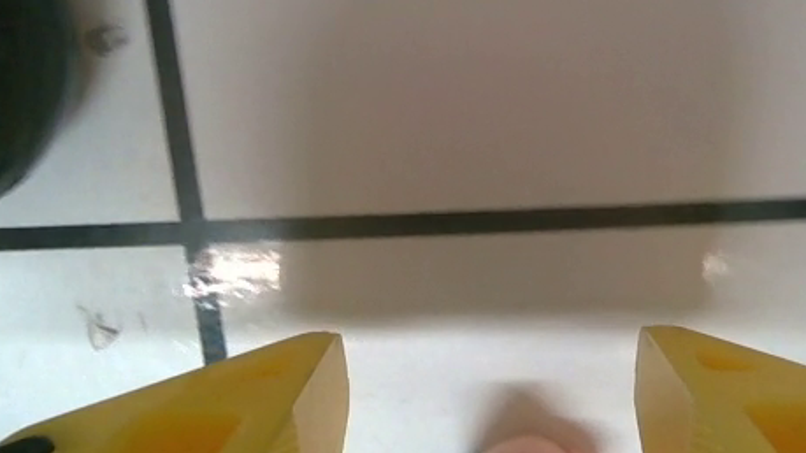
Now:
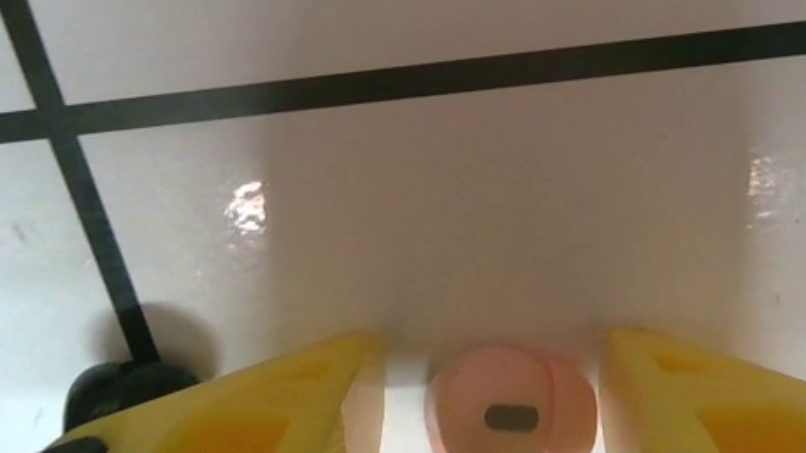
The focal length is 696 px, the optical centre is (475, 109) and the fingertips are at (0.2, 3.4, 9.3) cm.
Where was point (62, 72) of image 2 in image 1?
[206, 194]
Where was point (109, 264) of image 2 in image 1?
[212, 349]
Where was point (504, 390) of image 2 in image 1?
out of view
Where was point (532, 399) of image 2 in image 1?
out of view
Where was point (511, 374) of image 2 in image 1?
out of view
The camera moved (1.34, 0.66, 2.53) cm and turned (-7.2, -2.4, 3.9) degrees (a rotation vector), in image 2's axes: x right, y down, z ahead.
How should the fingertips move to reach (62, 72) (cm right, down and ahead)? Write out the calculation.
In image 1: (206, 194)
Lens distortion: small
Without the rotation = (206, 194) rotated by (7.2, 2.4, -3.9) degrees = (244, 122)
Shift in x = 244 - 62 = 182 px
Pixels from centre = 244 - 475 = -231 px
Depth = (focal length * move right - pixels from centre * move ahead) / shift = (696 * 1.34 - (-231) * 2.53) / 182 = (932.64 - (-584.43)) / 182 = 1517.07 / 182 = 8.3 cm
Right of the camera = (x - centre x) * depth / focal length = (62 - 475) * 8.3 / 696 = -4.9 cm
Down from the camera = (y - centre y) * depth / focal length = (72 - 109) * 8.3 / 696 = -0.4 cm
From the fingertips = (right, down, depth) - fingertips = (-4.9, -0.4, 8.3) - (0.2, 3.4, 9.3) = (-5.1, -3.8, -1.0) cm
Would the fingertips close on that exact spot? no
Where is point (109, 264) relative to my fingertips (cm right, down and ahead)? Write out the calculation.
In image 1: (212, 349)
Lens distortion: small
Without the rotation = (212, 349) rotated by (7.2, 2.4, -3.9) degrees = (267, 267)
Shift in x = 267 - 109 = 158 px
Pixels from centre = 267 - 475 = -208 px
Depth = (focal length * move right - pixels from centre * move ahead) / shift = (696 * 1.34 - (-208) * 2.53) / 158 = (932.64 - (-526.24)) / 158 = 1458.88 / 158 = 9.2 cm
Right of the camera = (x - centre x) * depth / focal length = (109 - 475) * 9.2 / 696 = -4.8 cm
Down from the camera = (y - centre y) * depth / focal length = (264 - 109) * 9.2 / 696 = 2.0 cm
From the fingertips = (right, down, depth) - fingertips = (-4.8, 2.0, 9.2) - (0.2, 3.4, 9.3) = (-5.0, -1.4, -0.1) cm
Would the fingertips close on that exact spot? no
